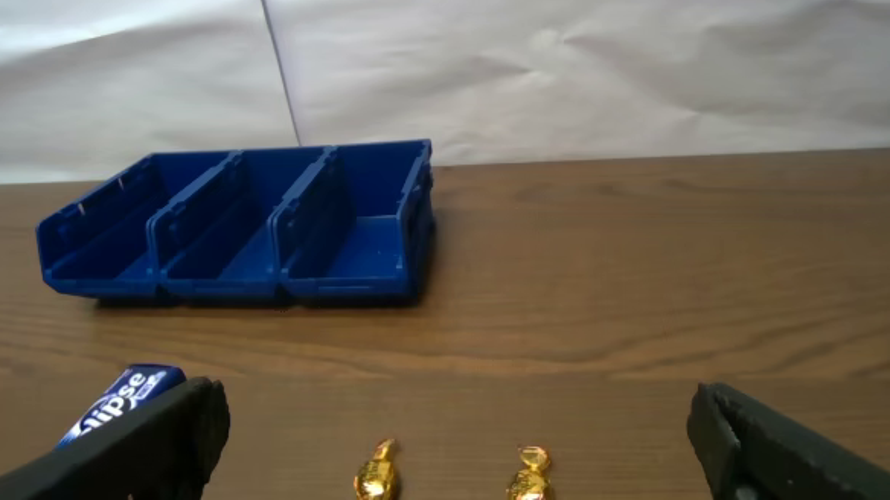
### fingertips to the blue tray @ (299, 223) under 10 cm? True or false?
False.

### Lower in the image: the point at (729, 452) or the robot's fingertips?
The point at (729, 452).

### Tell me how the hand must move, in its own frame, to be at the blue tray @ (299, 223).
Left 13.6 cm, down 10.9 cm and forward 27.6 cm.

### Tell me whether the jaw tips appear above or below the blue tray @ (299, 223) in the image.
Below.

